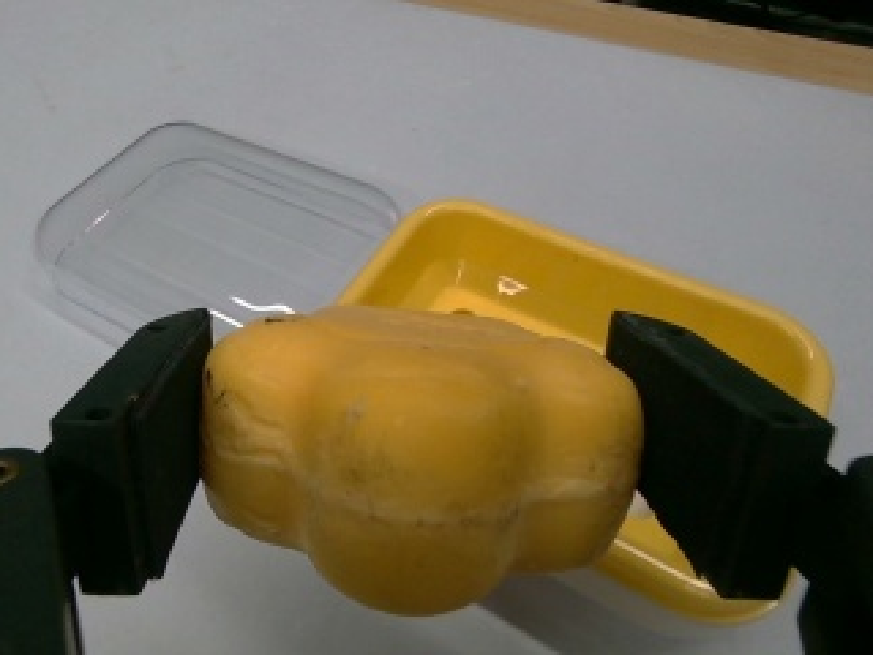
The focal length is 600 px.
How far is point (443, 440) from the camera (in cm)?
6.6
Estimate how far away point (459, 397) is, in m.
0.069
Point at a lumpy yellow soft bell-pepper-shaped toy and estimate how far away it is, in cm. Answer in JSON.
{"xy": [424, 443], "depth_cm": 6.6}
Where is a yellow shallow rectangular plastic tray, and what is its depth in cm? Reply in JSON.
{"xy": [467, 257], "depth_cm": 20.9}
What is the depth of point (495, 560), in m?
0.070
